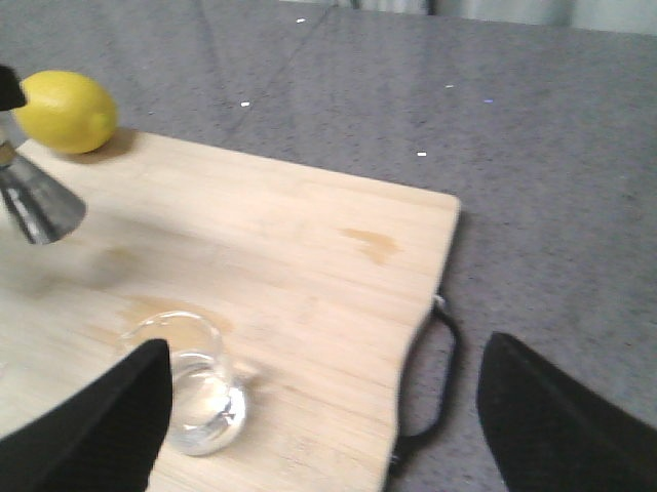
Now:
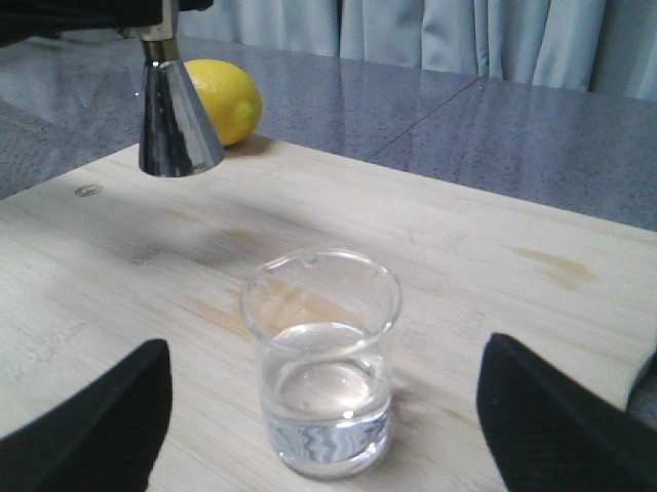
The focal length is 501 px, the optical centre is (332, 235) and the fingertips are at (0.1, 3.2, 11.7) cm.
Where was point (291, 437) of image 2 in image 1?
[178, 434]
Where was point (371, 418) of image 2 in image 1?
[230, 408]
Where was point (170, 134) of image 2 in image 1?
[34, 214]
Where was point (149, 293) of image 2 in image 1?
[54, 326]
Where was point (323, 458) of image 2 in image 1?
[202, 442]
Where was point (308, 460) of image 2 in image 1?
[193, 446]
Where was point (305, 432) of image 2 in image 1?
[186, 429]
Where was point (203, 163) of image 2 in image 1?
[70, 225]
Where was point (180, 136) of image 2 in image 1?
[45, 217]
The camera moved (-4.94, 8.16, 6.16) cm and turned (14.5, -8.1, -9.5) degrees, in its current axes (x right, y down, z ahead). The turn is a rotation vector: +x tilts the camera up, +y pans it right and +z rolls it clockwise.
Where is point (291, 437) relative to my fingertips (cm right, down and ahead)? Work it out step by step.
In image 1: (178, 434)
Lens distortion: small
With the camera's turn undone = (178, 434) rotated by (-14.5, 8.1, 9.5) degrees = (193, 561)
Disparity in y = 561 - 437 = 124 px
Pixels from centre = 561 - 235 = 326 px
Depth = (focal length * move down - pixels from centre * move ahead) / disparity = (501 * 8.16 - 326 * 6.16) / 124 = (4088.16 - 2008.16) / 124 = 2080 / 124 = 16.8 cm
Right of the camera = (x - centre x) * depth / focal length = (291 - 332) * 16.8 / 501 = -1.4 cm
Down from the camera = (y - centre y) * depth / focal length = (437 - 235) * 16.8 / 501 = 6.8 cm
From the fingertips = (right, down, depth) - fingertips = (-1.4, 6.8, 16.8) - (0.1, 3.2, 11.7) = (-1.5, 3.6, 5.1) cm
Between the fingers? no
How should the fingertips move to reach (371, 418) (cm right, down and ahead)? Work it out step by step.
In image 1: (230, 408)
Lens distortion: small
With the camera's turn undone = (230, 408) rotated by (-14.5, 8.1, 9.5) degrees = (253, 544)
Disparity in y = 544 - 418 = 126 px
Pixels from centre = 544 - 235 = 309 px
Depth = (focal length * move down - pixels from centre * move ahead) / disparity = (501 * 8.16 - 309 * 6.16) / 126 = (4088.16 - 1903.44) / 126 = 2184.72 / 126 = 17.3 cm
Right of the camera = (x - centre x) * depth / focal length = (371 - 332) * 17.3 / 501 = 1.3 cm
Down from the camera = (y - centre y) * depth / focal length = (418 - 235) * 17.3 / 501 = 6.3 cm
From the fingertips = (right, down, depth) - fingertips = (1.3, 6.3, 17.3) - (0.1, 3.2, 11.7) = (1.2, 3.1, 5.6) cm
Between the fingers? no
